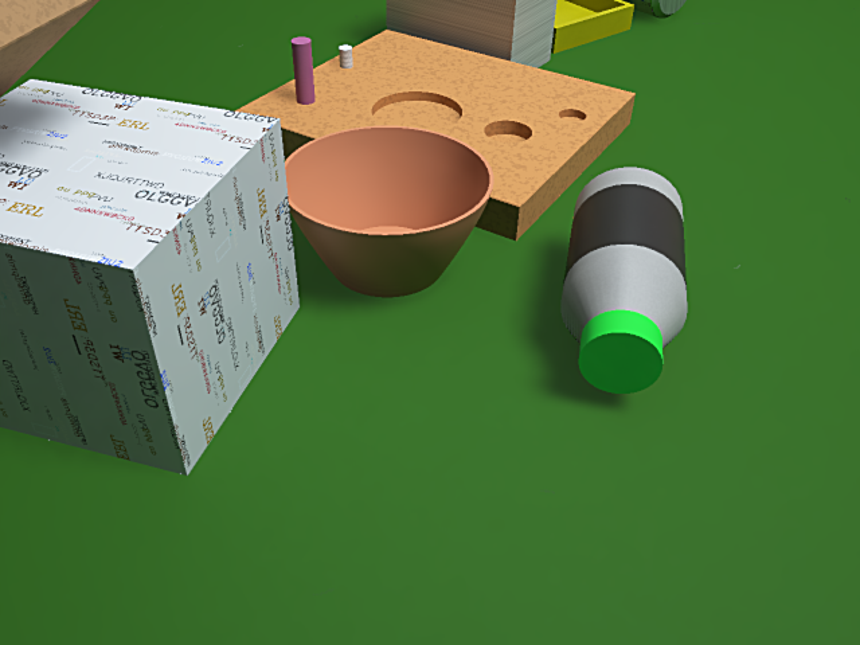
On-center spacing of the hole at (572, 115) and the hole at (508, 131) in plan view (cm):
4.4
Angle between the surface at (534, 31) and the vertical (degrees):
0
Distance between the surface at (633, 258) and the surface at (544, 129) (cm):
16.4
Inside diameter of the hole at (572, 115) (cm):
1.6
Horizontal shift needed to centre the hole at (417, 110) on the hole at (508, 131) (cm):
5.5
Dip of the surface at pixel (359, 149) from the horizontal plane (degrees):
70
